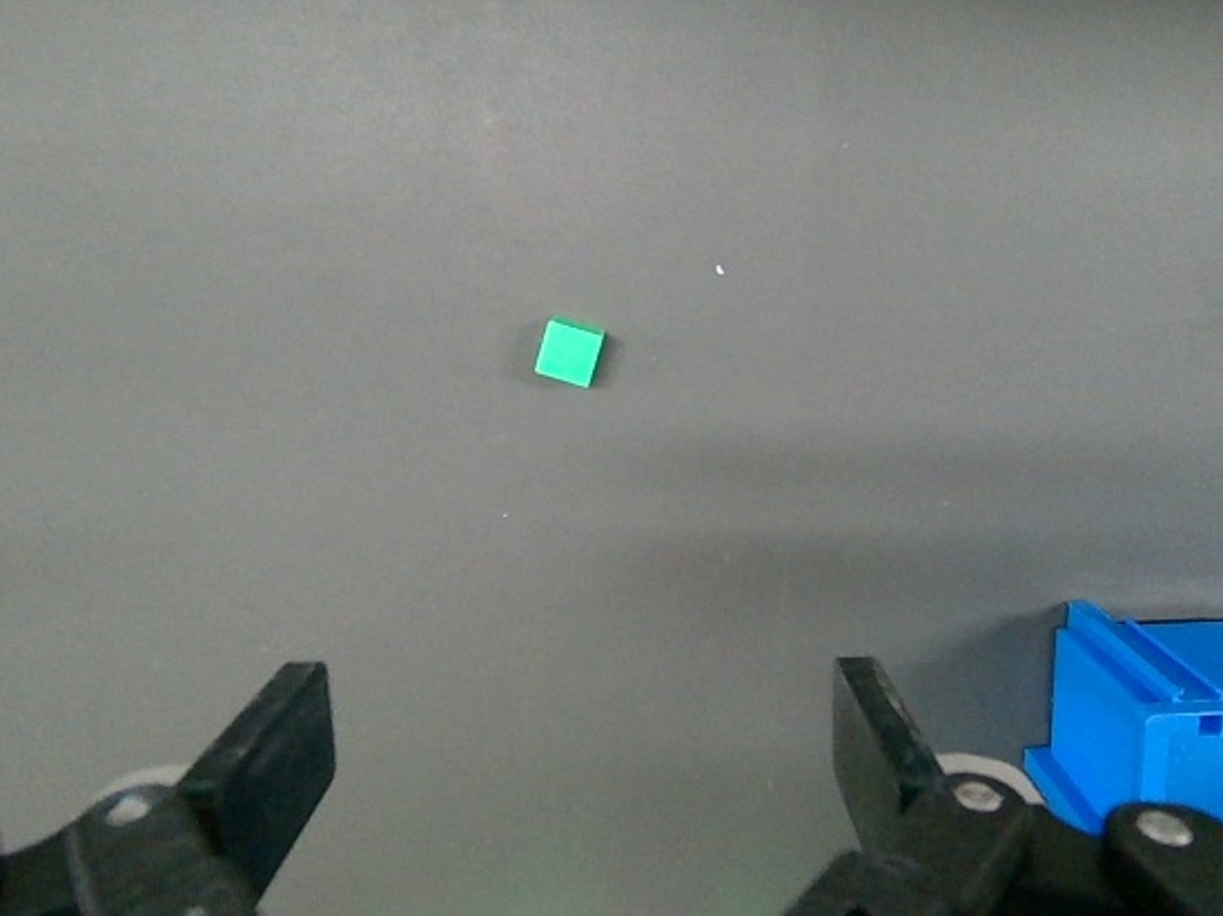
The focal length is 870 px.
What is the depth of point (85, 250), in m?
0.578
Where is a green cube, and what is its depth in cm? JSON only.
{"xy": [573, 357], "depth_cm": 57.4}
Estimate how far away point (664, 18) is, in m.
0.551
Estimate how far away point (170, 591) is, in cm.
61.9
